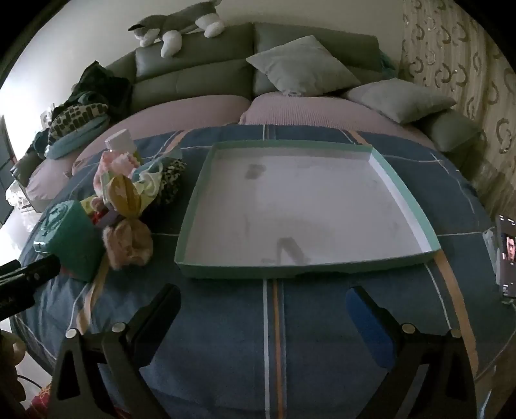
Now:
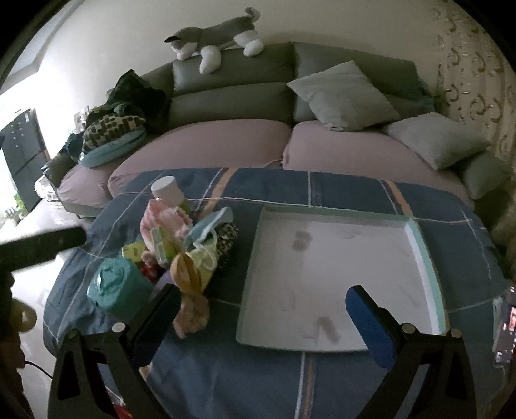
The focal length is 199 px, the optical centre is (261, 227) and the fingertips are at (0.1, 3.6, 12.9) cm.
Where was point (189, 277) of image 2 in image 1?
[126, 195]
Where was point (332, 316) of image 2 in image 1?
[296, 237]
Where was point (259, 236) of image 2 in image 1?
[208, 167]
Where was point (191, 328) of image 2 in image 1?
[127, 257]
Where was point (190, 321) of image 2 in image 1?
[127, 249]
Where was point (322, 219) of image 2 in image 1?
[277, 152]
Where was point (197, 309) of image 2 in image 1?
[138, 240]
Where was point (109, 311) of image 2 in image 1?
[48, 248]
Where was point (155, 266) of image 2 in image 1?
[102, 211]
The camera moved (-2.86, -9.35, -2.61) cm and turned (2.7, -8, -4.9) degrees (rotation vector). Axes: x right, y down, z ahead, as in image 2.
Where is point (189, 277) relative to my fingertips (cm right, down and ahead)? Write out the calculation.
In image 1: (126, 195)
Lens distortion: too large to triangulate
Estimated depth ≈ 21.3 cm
Right of the camera ≈ -8.3 cm
Down from the camera ≈ 5.7 cm
From the fingertips = (right, down, depth) - fingertips = (-8.3, 5.7, 21.3) - (0.1, 3.6, 12.9) = (-8.4, 2.1, 8.4) cm
Would the fingertips close on that exact spot? no
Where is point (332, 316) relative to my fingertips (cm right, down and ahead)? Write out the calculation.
In image 1: (296, 237)
Lens distortion: too large to triangulate
Estimated depth ≈ 23.3 cm
Right of the camera ≈ 9.4 cm
Down from the camera ≈ 11.9 cm
From the fingertips = (right, down, depth) - fingertips = (9.4, 11.9, 23.3) - (0.1, 3.6, 12.9) = (9.3, 8.3, 10.4) cm
Would the fingertips close on that exact spot? no
